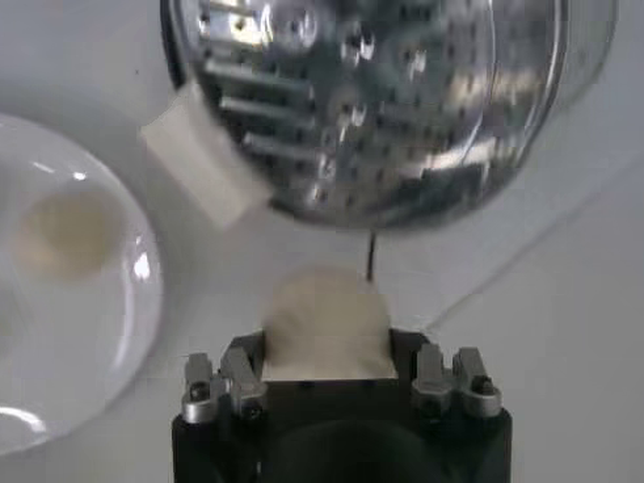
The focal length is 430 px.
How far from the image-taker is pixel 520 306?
0.655 meters

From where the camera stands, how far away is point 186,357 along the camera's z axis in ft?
1.576

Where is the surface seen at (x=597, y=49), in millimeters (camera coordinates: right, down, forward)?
(408, -284, 642)

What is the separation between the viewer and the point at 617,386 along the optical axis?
0.764 metres

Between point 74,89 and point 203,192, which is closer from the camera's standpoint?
point 203,192

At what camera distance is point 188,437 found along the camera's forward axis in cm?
13.5

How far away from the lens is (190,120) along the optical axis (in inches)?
10.43

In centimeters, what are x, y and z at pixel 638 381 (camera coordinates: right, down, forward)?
(57.9, 25.6, 78.4)

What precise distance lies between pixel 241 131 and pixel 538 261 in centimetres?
52.3

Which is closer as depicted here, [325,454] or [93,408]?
[325,454]

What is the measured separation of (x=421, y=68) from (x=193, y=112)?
0.210 meters

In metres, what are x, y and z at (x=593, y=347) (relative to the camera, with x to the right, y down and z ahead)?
(0.460, 0.179, 0.728)

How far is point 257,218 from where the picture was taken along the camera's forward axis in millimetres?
493

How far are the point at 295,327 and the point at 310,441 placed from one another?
0.103m

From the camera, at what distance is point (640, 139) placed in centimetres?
71.1

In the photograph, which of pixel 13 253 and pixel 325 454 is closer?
pixel 325 454

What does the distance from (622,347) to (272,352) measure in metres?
0.779

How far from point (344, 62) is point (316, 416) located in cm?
29.1

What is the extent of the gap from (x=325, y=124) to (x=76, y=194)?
0.249m

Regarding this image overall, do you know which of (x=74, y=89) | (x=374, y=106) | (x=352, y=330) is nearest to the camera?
(x=352, y=330)

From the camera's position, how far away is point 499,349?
65.0 cm

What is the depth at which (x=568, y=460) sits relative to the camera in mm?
741

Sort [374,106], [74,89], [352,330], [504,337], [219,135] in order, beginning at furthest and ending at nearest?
[504,337] → [74,89] → [374,106] → [219,135] → [352,330]
